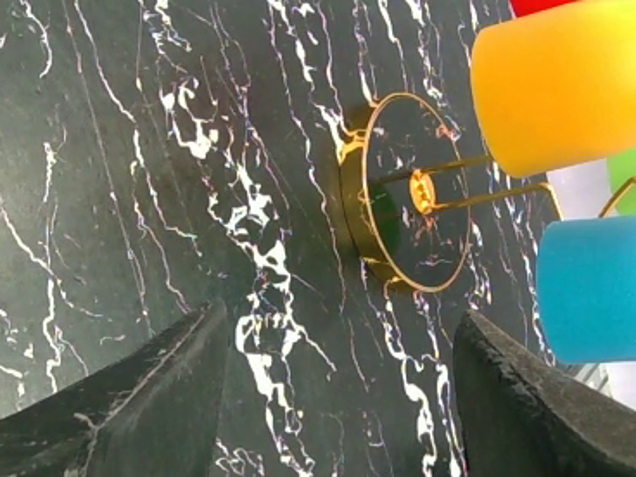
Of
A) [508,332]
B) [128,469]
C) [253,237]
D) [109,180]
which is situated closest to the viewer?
[128,469]

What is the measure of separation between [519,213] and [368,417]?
1.129 feet

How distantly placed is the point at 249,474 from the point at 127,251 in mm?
142

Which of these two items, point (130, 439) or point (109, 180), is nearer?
point (130, 439)

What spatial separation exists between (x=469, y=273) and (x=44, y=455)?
22.11 inches

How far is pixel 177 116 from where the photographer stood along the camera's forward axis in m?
0.368

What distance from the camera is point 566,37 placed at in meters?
0.304

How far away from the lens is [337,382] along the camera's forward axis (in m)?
0.445

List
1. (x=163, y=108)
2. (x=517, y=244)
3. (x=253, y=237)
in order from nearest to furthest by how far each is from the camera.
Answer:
(x=163, y=108)
(x=253, y=237)
(x=517, y=244)

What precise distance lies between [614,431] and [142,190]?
0.297 meters

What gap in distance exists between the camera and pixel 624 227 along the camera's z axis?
34.5cm

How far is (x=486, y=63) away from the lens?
0.326 meters

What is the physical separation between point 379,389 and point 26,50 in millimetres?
310

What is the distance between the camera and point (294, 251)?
42.9 cm

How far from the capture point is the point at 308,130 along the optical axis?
45.6 centimetres

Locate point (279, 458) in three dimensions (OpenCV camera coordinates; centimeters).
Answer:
(-2.2, 12.8, 39.4)

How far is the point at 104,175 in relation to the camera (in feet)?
1.081

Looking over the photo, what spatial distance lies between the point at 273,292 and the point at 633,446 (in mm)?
342

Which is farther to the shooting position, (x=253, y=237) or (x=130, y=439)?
(x=253, y=237)

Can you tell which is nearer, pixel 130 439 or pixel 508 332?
pixel 130 439

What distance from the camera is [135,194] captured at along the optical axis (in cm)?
34.2

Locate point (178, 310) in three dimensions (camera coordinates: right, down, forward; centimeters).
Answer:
(-7.1, 3.7, 35.2)

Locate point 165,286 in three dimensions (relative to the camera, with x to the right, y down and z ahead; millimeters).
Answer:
(-77, 24, 348)
